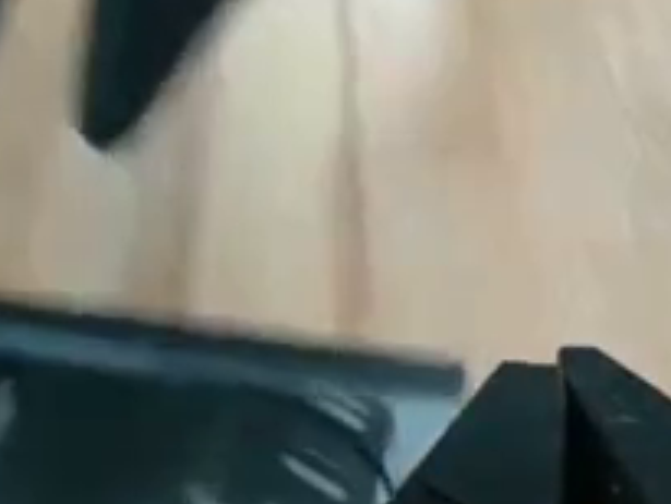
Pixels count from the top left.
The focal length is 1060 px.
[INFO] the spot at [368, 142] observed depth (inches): 13.7
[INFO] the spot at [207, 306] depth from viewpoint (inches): 11.5
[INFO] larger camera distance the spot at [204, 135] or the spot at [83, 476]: spot at [204, 135]
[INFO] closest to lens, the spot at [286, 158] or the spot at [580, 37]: spot at [286, 158]
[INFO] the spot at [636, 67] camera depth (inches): 15.2
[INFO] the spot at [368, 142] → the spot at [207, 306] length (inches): 3.4
